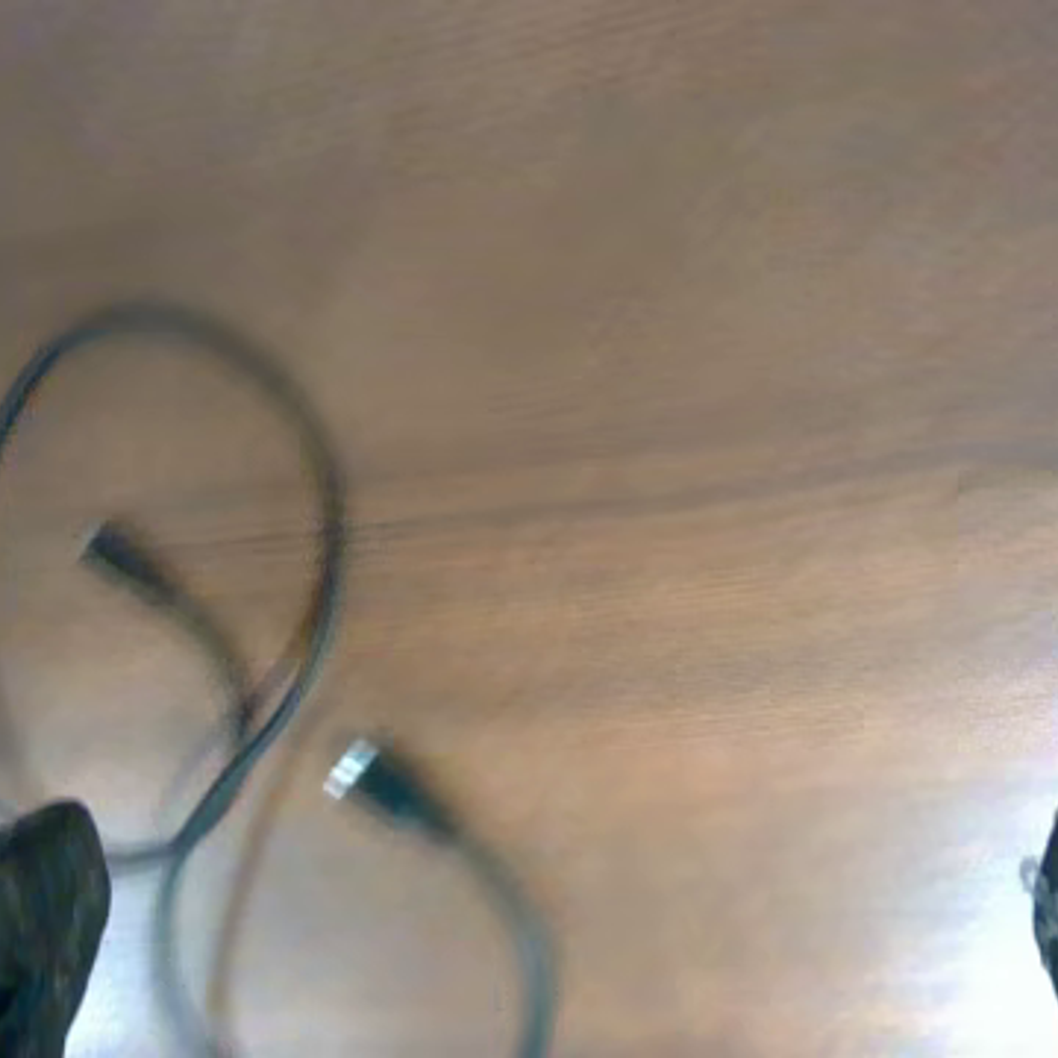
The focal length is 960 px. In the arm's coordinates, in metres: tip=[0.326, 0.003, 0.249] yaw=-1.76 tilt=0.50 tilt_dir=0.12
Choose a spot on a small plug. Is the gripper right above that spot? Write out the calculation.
Small plug: at (368, 780)
Spot straight below the gripper: (692, 654)
Error right in the image ≈ -0.125 m
Error up in the image ≈ -0.053 m
Image right, in the arm's axes = (cos(yaw), sin(yaw)) = (cos(-1.76), sin(-1.76)) = (-0.188, -0.982)
Image up, in the arm's axes = (-sin(yaw), cos(yaw)) = (0.982, -0.188)
Move = error right × image right + error up × image up = -0.125 × (-0.188, -0.982) + (-0.053) × (0.982, -0.188) = (-0.029, 0.133) m
Goal = tip + move = (0.326, 0.003) + (-0.029, 0.133) = (0.297, 0.136) m
Length of the move = √((-0.029)² + 0.133²) = 0.136 m
Lined up (within 0.02 m)? 0.136 ≥ 0.02, so no
